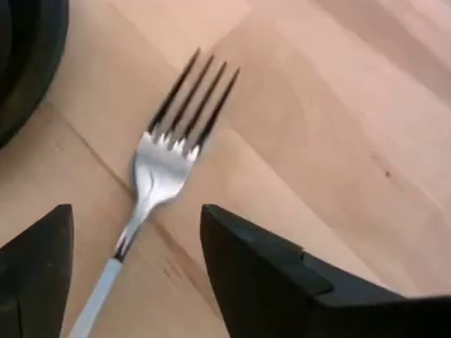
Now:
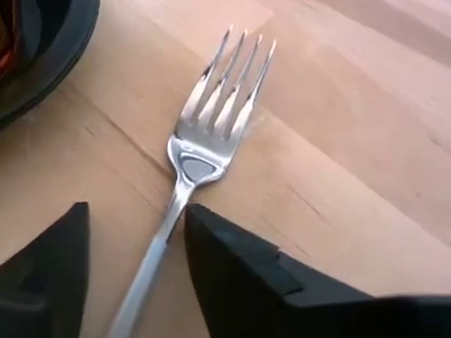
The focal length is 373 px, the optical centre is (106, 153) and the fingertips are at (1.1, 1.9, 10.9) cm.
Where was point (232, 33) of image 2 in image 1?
[202, 55]
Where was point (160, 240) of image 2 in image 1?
[116, 258]
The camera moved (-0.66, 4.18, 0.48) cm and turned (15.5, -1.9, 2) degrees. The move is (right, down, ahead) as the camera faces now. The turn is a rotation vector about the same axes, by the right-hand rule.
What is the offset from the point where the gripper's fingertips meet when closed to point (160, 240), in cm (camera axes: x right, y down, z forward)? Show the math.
Same point in image 1: (116, 258)
Lens distortion: small
Without the rotation = (116, 258) rotated by (-15.5, 1.9, -2) degrees = (137, 379)
Parallax in y = 379 - 240 = 139 px
Pixels from centre = 379 - 153 = 226 px
Depth = (focal length * move down - pixels from centre * move ahead) / parallax = (373 * 4.18 - 226 * 0.48) / 139 = (1559.14 - 108.48) / 139 = 1450.66 / 139 = 10.4 cm
Right of the camera = (x - centre x) * depth / focal length = (160 - 106) * 10.4 / 373 = 1.5 cm
Down from the camera = (y - centre y) * depth / focal length = (240 - 153) * 10.4 / 373 = 2.4 cm
From the fingertips = (right, down, depth) - fingertips = (1.5, 2.4, 10.4) - (1.1, 1.9, 10.9) = (0.4, 0.5, -0.5) cm
Between the fingers? yes
